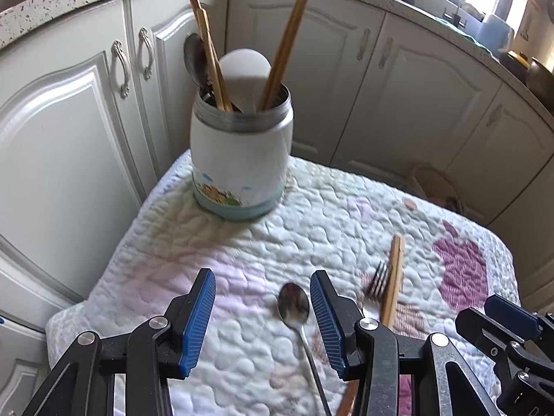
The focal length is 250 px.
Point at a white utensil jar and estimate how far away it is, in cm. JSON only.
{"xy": [241, 153], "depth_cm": 19.9}
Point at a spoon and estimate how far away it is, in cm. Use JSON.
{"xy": [293, 298], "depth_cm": 21.9}
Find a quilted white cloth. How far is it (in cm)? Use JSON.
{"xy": [247, 410], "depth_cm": 16.3}
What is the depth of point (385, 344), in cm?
6.5
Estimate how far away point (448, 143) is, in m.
0.703
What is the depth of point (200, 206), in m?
0.275
